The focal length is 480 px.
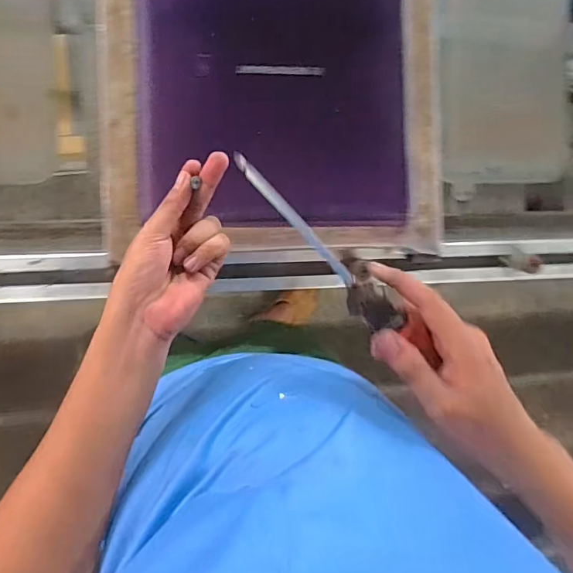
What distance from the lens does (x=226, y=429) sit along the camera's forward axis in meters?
0.362

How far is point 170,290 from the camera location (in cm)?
37.5

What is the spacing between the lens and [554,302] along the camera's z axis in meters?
1.691

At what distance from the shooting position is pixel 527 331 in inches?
69.17

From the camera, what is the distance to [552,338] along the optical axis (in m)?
1.762

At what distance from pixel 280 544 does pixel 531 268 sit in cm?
53.4

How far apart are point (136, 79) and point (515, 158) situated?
1.688 feet

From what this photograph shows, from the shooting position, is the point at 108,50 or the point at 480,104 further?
the point at 480,104

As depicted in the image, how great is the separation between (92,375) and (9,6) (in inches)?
16.40

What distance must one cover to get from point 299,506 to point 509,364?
5.639 feet

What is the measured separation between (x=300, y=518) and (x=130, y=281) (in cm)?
19.4

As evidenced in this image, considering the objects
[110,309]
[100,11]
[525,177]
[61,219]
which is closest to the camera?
[110,309]

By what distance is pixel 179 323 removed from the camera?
374mm

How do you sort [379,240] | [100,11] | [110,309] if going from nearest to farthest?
1. [110,309]
2. [100,11]
3. [379,240]

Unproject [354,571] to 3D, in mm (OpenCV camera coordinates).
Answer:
(28, 133, 264)

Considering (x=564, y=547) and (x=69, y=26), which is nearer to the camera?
(x=564, y=547)

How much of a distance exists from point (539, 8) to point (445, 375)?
0.545m

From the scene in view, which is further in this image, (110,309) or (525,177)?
(525,177)

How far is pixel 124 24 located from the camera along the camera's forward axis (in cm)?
45.4

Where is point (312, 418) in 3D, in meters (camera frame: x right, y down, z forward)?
(0.013, 0.088, 0.361)

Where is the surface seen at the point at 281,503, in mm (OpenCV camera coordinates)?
(-7, 116, 290)

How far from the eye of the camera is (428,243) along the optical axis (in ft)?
1.995

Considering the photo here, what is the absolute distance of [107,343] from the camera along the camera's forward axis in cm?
36.0
